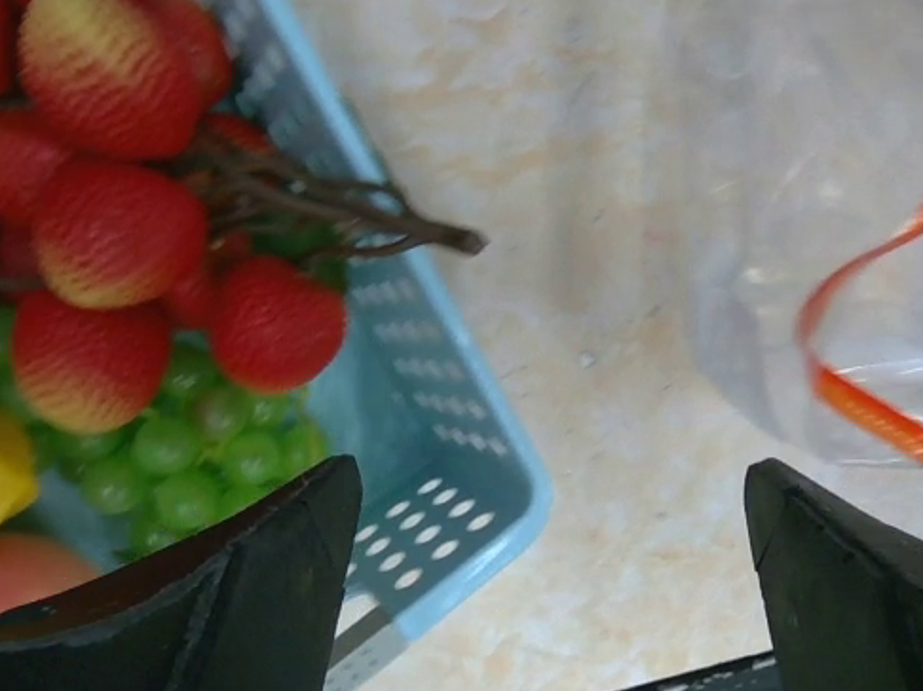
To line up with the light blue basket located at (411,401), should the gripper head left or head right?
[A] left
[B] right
[A] left

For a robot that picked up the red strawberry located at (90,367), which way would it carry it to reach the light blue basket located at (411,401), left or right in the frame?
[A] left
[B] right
[B] right

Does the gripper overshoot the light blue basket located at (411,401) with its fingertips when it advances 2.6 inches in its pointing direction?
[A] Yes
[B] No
[B] No

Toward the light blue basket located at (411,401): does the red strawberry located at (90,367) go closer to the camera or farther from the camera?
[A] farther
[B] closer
[A] farther

